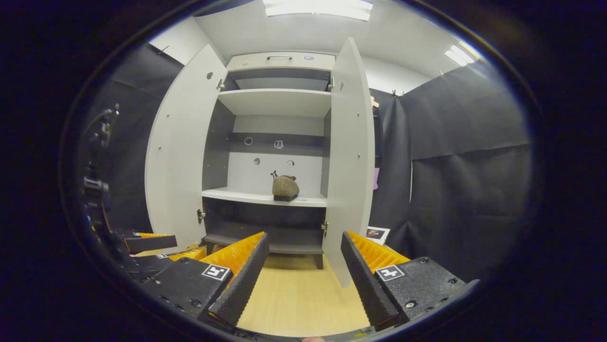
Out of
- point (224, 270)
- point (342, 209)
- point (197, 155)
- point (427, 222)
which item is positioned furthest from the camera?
point (427, 222)

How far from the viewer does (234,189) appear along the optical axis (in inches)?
28.19

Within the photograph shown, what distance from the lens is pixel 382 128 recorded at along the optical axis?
1.103m

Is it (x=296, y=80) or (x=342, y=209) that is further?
(x=296, y=80)

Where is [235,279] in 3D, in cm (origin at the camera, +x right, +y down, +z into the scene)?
(-4.2, 7.2, 6.4)

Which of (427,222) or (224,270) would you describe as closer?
(224,270)

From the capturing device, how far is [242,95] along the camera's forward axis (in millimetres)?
525

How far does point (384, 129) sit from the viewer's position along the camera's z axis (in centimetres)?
109.8

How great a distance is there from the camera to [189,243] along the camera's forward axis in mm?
346

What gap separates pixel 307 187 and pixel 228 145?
484 mm

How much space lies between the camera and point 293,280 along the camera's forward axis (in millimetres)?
406

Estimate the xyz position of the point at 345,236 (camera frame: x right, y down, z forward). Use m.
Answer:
(0.041, 0.069, 0.133)

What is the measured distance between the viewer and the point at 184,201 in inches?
14.35

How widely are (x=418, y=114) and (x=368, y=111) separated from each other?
116.2 centimetres

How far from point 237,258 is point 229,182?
0.743 m

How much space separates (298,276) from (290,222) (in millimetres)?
343

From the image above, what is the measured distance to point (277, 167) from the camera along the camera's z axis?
0.762m

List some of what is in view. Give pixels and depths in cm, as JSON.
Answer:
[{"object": "small paper card", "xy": [378, 233], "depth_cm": 68.7}, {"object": "cabinet", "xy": [277, 62], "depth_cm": 50.2}]
